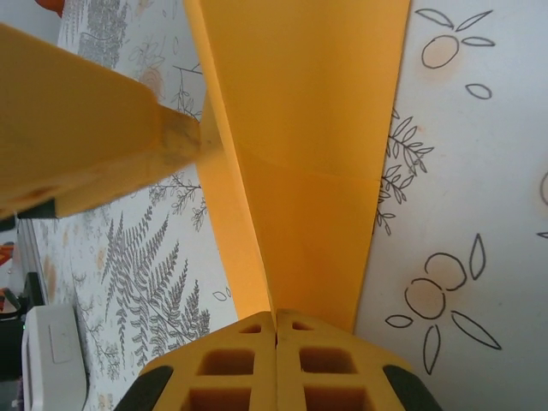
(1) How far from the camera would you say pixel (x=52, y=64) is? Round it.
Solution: about 6 centimeters
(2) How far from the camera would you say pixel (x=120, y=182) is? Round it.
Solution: about 12 centimeters
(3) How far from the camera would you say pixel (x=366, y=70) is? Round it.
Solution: about 9 centimeters
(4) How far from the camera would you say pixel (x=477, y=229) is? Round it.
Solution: about 7 centimeters
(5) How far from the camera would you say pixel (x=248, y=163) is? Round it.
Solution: about 11 centimeters
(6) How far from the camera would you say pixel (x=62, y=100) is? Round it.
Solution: about 7 centimeters
